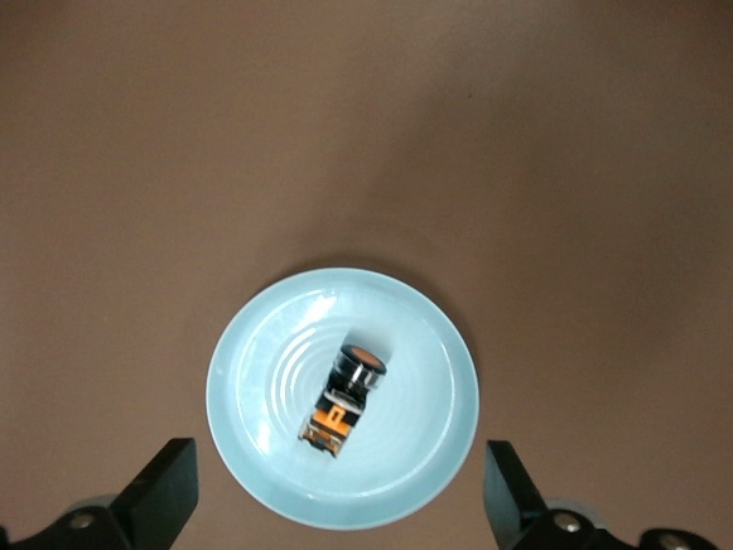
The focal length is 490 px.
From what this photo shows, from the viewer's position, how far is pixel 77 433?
358 mm

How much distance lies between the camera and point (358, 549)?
36.4cm

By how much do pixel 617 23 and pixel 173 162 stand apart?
0.31 meters

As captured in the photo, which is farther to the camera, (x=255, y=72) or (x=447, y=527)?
(x=447, y=527)

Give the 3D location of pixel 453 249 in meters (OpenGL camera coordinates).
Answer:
(0.060, 0.018, -0.335)

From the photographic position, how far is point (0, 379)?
35.5cm

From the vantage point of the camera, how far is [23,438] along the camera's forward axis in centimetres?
36.0

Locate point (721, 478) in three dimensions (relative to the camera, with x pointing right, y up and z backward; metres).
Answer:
(0.260, -0.149, -0.349)

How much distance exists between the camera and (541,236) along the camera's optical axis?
13.08 inches

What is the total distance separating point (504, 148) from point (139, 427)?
0.33 m

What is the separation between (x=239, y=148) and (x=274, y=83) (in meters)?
0.05

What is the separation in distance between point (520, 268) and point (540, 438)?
12.6cm

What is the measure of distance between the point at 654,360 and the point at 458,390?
0.463 ft

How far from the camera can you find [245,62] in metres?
0.32

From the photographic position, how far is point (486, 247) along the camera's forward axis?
33.4cm

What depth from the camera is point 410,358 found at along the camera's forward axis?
0.34 m

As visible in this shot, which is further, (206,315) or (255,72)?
(206,315)

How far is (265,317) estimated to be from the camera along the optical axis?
335 mm

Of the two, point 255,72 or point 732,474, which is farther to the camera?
point 732,474

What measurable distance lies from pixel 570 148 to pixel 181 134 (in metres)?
0.26

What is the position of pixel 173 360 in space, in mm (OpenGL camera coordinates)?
(-138, -61, -350)
